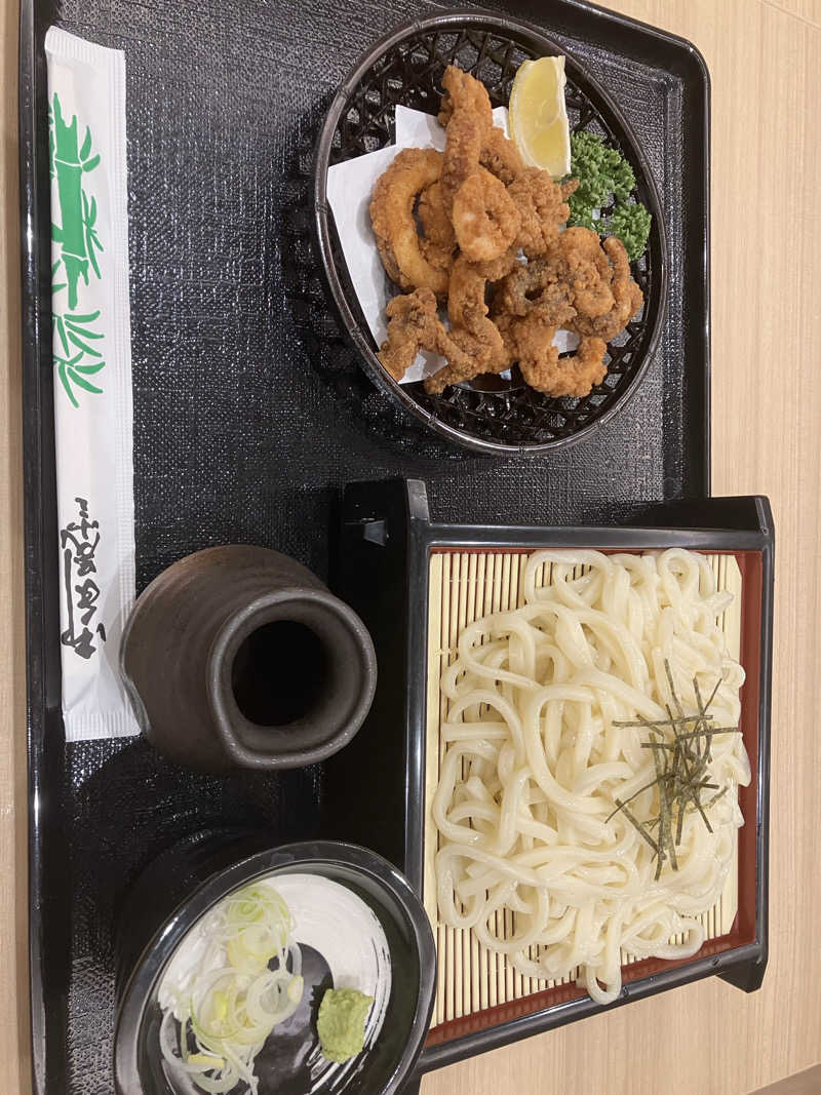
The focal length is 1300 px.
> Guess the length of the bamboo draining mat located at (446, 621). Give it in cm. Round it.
19 cm
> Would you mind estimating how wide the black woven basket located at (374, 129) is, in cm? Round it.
20 cm
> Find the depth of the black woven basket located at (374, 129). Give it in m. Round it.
0.56 m
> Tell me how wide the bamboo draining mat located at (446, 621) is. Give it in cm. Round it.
13 cm
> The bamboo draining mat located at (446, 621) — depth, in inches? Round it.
21 in
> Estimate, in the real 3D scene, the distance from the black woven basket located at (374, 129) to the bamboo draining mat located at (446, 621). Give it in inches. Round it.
8 in
